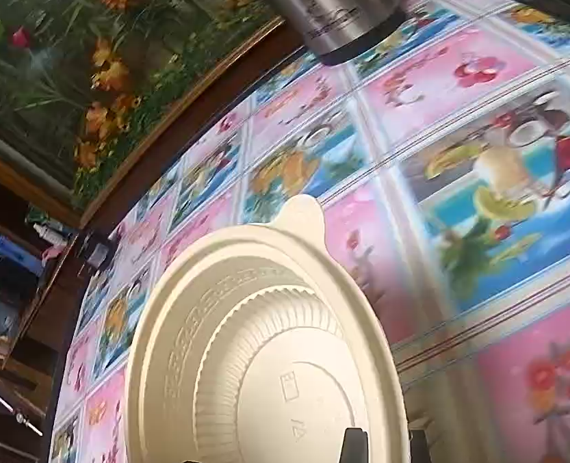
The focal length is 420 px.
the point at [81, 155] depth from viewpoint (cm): 147
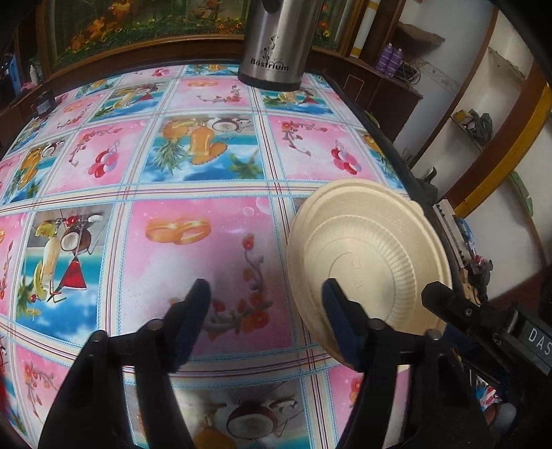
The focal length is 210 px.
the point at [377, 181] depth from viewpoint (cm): 24
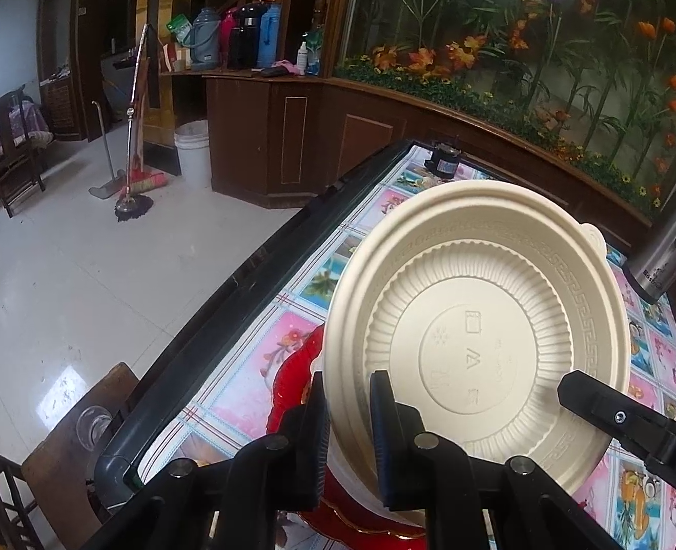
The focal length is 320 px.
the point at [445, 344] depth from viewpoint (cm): 14
